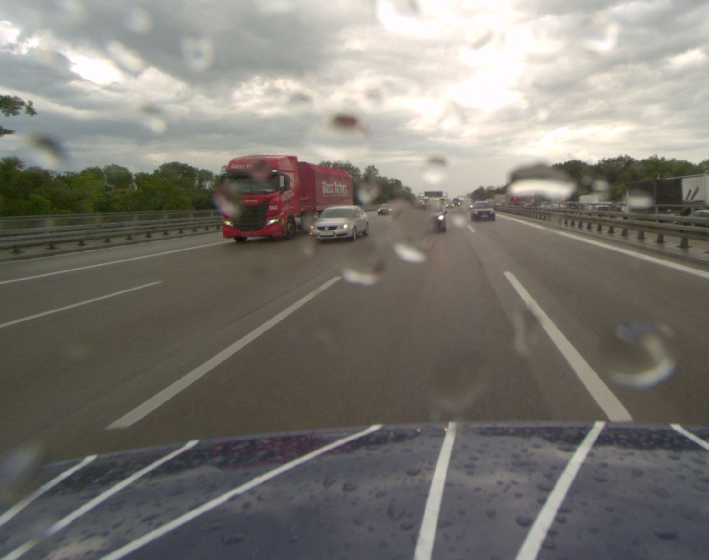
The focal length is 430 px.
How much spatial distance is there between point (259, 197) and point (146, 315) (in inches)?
470

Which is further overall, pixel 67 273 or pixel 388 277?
pixel 67 273

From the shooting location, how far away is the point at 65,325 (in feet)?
25.3

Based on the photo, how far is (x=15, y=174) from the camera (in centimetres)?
5056

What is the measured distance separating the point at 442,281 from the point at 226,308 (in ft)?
12.9

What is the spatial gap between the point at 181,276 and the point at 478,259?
7.47 meters

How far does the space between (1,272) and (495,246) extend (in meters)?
14.9

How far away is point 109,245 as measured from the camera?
21.8 m

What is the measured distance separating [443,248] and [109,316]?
32.3 feet

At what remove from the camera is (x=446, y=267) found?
10.8 meters

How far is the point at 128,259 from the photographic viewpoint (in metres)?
16.7

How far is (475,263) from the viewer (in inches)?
437

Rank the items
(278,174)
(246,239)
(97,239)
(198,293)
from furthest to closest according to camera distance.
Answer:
(97,239) → (246,239) → (278,174) → (198,293)

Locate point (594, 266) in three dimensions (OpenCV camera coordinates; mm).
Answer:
(5633, -227, 9345)

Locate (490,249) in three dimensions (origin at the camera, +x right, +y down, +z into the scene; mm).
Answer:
(4491, -942, 13834)

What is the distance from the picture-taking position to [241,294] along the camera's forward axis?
9022 mm

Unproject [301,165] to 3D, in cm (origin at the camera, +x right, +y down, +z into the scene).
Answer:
(-267, -614, 2367)

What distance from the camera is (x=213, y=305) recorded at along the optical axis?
8.24m

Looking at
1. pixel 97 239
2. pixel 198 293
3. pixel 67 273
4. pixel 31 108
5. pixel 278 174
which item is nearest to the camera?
pixel 198 293

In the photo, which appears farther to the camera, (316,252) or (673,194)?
(673,194)

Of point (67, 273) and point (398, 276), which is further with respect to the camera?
point (67, 273)

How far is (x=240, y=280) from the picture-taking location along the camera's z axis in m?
10.7

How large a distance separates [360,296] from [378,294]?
318 mm
